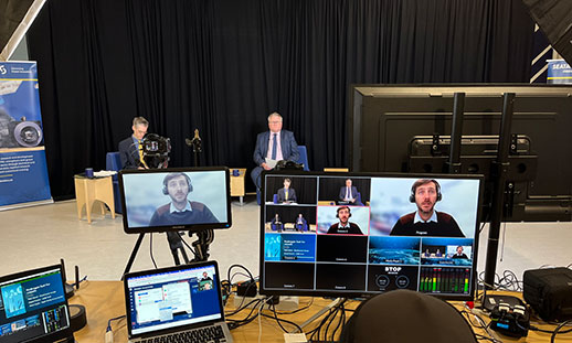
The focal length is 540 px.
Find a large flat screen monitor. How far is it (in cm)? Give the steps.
Pixel: (369, 233)
Edges: (261, 235), (477, 233)
Apparent size = sqrt((477 - 261)^2 + (235 - 233)^2) = 216 px
Real size: about 54.0 cm
Distance from the camera = focal length * real size / apparent size = 540 * 54.0 / 216 = 135.0 cm
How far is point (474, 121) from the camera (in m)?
1.551
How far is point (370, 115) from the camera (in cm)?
154.2
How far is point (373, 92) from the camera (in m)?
1.549
